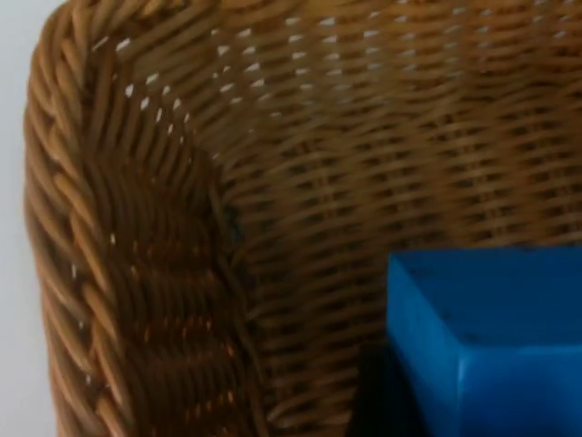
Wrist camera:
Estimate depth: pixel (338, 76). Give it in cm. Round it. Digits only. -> 17
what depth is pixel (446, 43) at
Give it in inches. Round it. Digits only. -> 6
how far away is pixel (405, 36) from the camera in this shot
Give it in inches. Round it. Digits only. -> 6
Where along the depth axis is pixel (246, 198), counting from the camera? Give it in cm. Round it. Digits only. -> 17
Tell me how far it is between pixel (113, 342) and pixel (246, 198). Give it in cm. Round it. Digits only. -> 7
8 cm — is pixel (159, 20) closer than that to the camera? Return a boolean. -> False
